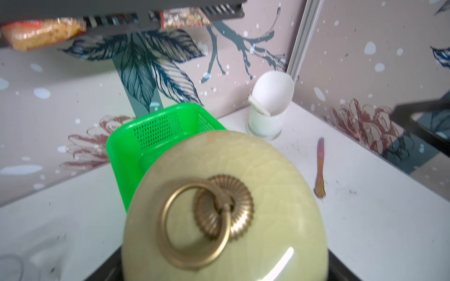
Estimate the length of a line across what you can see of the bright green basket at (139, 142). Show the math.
Real span ~ 27.6 cm
Opposite edges: (115, 175), (199, 105)
Span in the image = sqrt((199 - 115)**2 + (175 - 105)**2) = 109 px
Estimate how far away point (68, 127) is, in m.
0.40
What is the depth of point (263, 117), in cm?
45.6
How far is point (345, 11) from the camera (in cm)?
50.1
